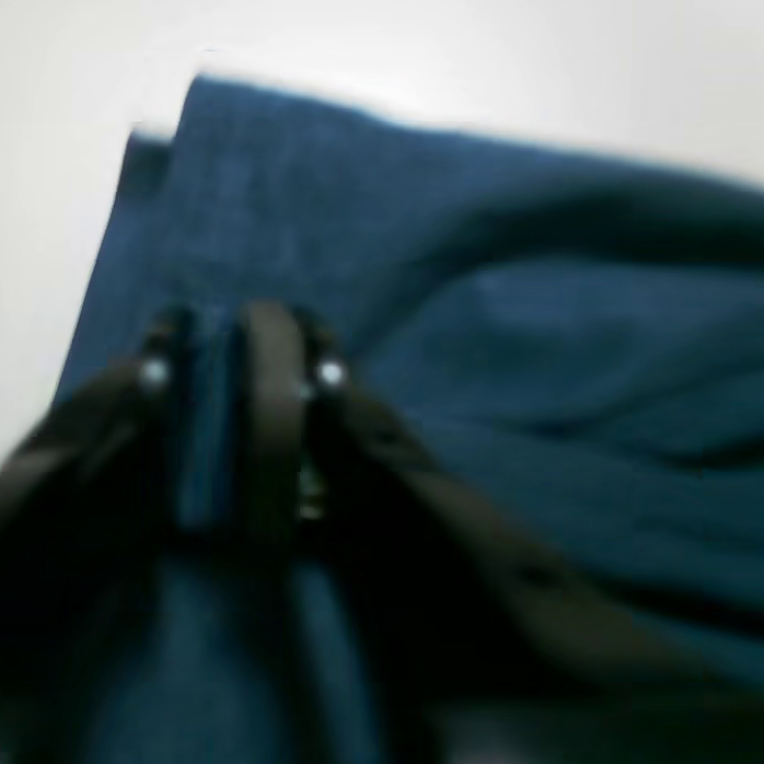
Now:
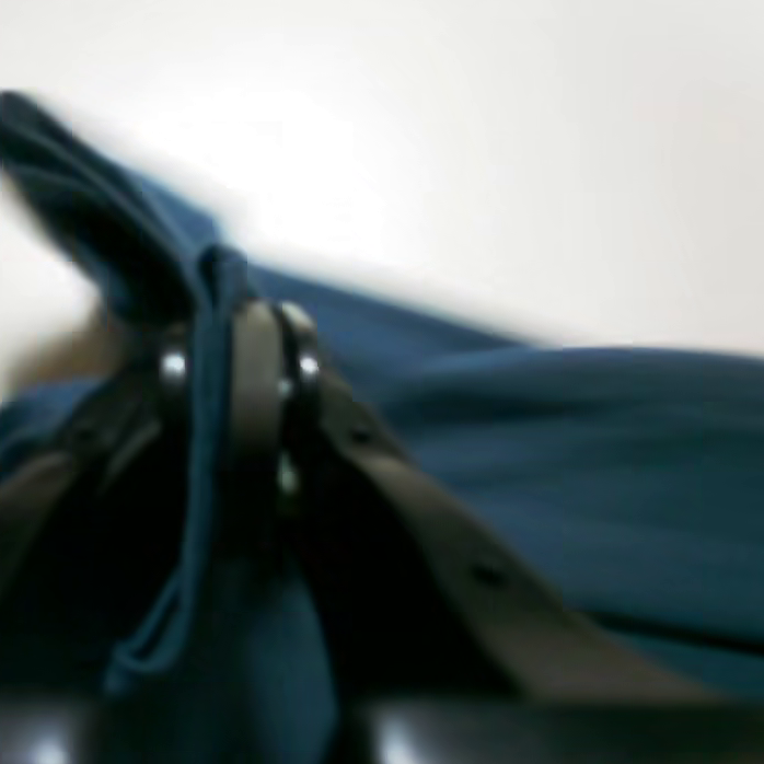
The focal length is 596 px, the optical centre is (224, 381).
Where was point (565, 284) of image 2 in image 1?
out of view
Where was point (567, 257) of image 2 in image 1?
out of view
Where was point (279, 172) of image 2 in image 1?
[614, 48]
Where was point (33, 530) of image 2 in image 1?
on the gripper
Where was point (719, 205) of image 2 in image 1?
out of view
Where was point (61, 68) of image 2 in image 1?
out of view
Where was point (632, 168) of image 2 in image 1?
out of view
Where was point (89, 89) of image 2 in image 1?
out of view
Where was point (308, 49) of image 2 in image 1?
out of view
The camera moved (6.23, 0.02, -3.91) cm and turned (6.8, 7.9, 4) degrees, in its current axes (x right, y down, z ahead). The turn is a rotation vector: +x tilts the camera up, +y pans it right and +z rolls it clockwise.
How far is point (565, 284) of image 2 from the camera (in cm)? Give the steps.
Match in image 1: out of view, so can't triangulate
Depth ≈ 22.1 cm
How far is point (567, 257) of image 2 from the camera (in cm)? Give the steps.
Match in image 1: out of view, so can't triangulate
Depth ≈ 22.6 cm
